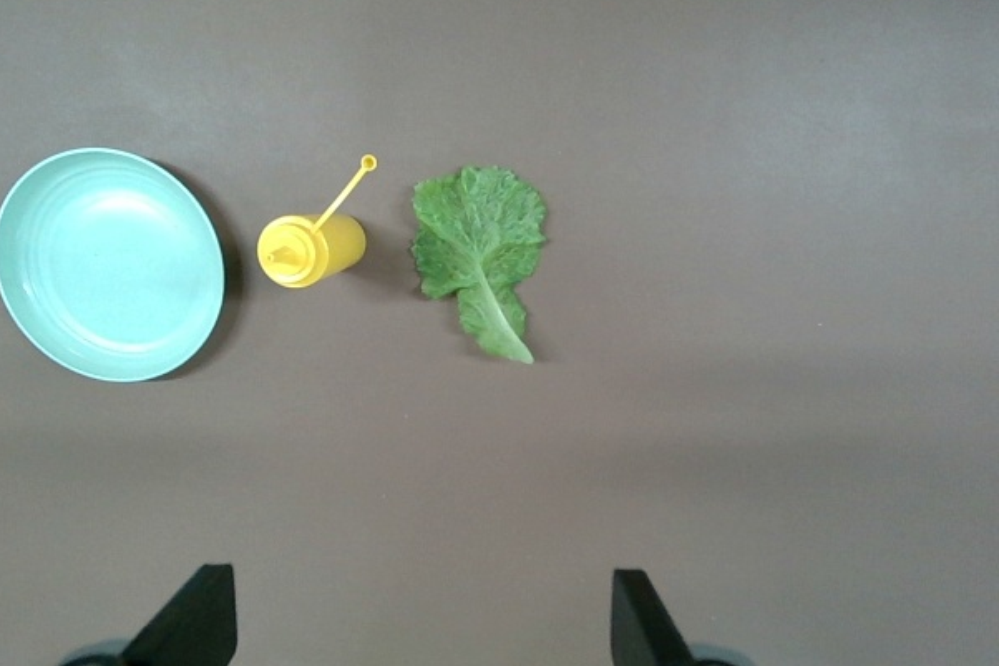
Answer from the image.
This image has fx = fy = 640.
Operator: As the gripper's camera sees it, which way, up or down, to aim at the leaf?
Robot: up
Operator: Determine the axial distance between the fingertips and the leaf. I need it in meters.
Robot: about 0.390 m
Operator: Sideways move to line up with the leaf, please. I need it in meters.
Robot: right: 0.019 m
